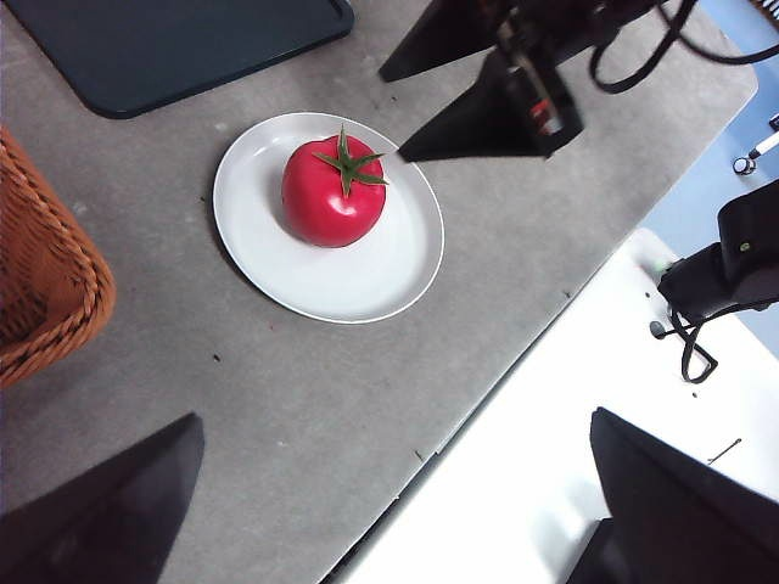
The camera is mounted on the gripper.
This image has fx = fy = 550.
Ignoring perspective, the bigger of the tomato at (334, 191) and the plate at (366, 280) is the plate.
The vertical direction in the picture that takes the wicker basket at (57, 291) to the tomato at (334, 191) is up.
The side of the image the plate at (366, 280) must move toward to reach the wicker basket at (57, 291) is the left.
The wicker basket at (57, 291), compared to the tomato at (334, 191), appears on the left side in the image.
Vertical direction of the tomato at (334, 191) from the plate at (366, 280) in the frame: up
